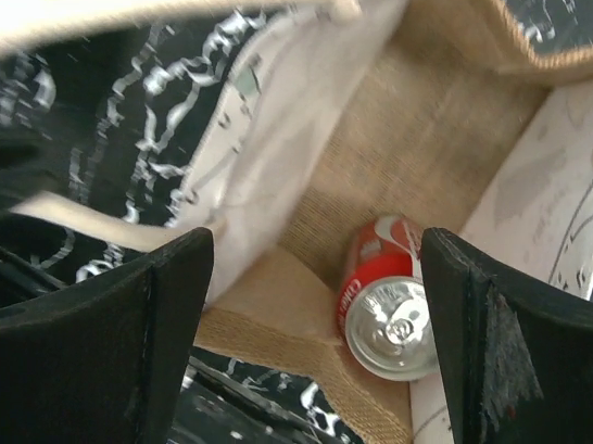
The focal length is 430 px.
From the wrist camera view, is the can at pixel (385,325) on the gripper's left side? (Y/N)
N
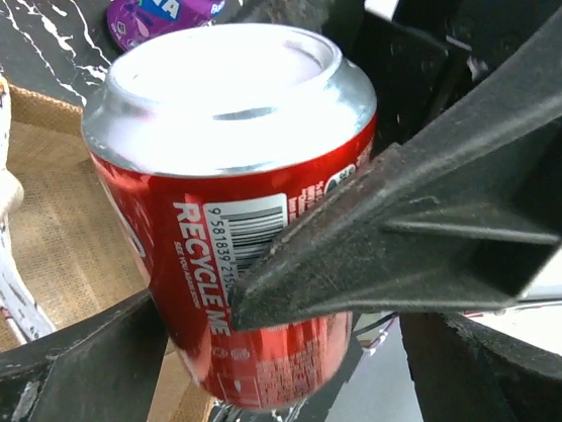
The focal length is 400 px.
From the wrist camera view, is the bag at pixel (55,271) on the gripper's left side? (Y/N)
Y
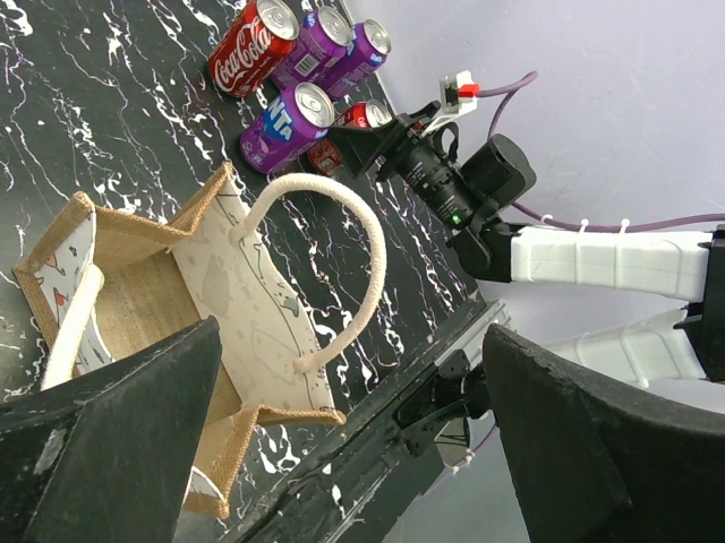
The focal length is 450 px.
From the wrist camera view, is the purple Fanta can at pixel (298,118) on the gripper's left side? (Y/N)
Y
